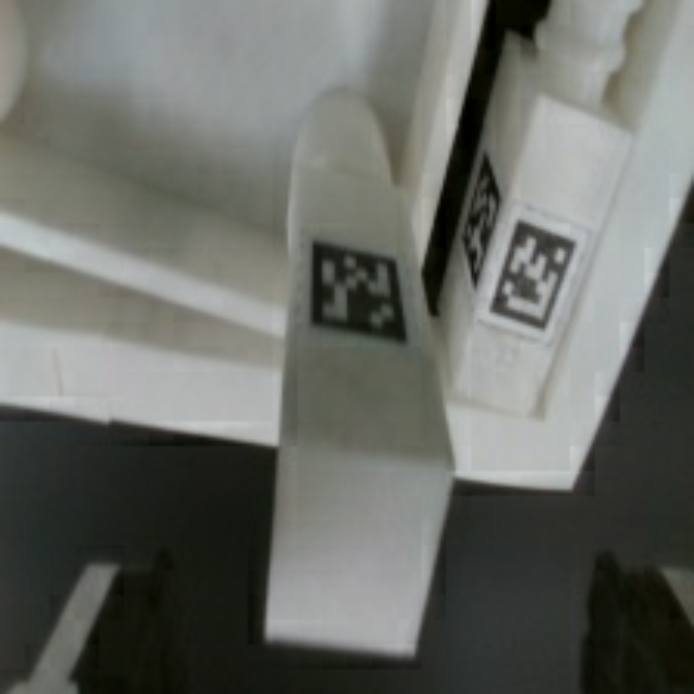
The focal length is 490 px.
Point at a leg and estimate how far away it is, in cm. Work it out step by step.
Pixel: (357, 342)
Edge pixels: (285, 368), (442, 378)
Apparent size = sqrt((442 - 285)^2 + (378 - 368)^2) = 157 px
Physical size: about 3.1 cm
Distance from the camera = focal length * physical size / apparent size = 490 * 3.1 / 157 = 9.7 cm
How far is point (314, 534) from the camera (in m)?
0.088
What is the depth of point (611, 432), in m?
0.219
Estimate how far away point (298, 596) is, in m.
0.093
